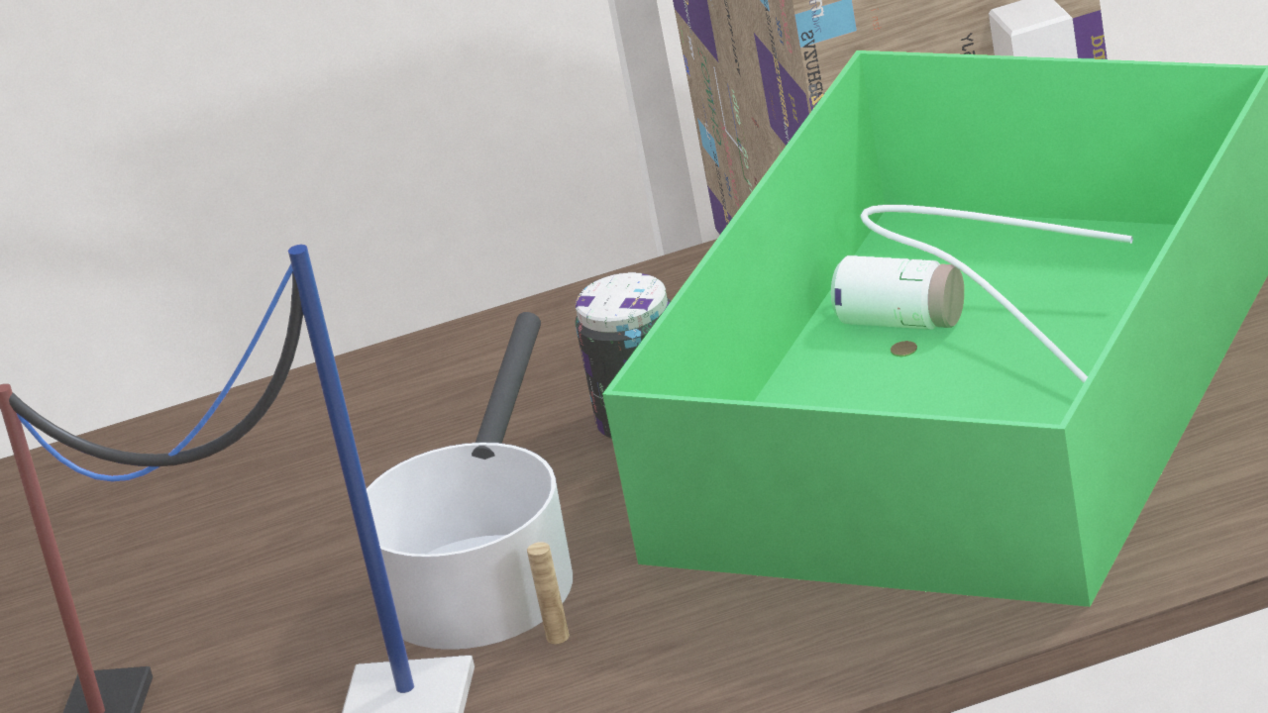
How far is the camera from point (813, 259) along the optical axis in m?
3.843

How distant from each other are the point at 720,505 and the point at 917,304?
1.220ft

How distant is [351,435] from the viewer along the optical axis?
10.824 feet

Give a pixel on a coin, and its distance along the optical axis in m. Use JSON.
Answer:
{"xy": [903, 349], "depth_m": 3.767}

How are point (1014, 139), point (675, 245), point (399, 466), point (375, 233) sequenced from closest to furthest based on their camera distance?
point (399, 466) < point (1014, 139) < point (675, 245) < point (375, 233)

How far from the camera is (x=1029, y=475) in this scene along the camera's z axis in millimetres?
3336

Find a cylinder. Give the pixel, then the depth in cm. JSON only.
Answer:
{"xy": [548, 592], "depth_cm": 344.3}

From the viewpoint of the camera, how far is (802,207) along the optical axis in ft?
12.505

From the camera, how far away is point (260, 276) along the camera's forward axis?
18.492 feet

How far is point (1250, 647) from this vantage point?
14.863ft

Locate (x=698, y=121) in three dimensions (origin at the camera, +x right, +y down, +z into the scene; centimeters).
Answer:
(8.3, -30.2, 542.2)

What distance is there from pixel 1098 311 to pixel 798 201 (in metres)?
0.286

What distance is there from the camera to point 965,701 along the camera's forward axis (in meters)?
3.341

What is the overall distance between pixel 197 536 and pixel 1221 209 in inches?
36.95

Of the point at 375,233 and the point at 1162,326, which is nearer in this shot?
the point at 1162,326

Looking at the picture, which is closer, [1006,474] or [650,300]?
[1006,474]

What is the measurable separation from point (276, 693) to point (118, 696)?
0.132m

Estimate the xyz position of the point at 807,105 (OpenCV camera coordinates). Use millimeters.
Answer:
(199, -287, 4823)

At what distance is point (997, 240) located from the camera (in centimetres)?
390.9
